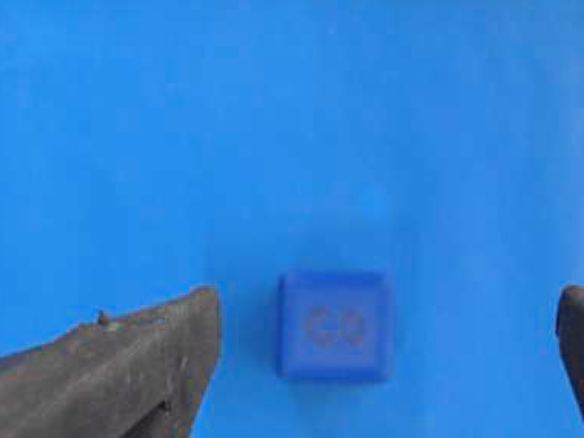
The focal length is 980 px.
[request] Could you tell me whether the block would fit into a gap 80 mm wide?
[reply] yes
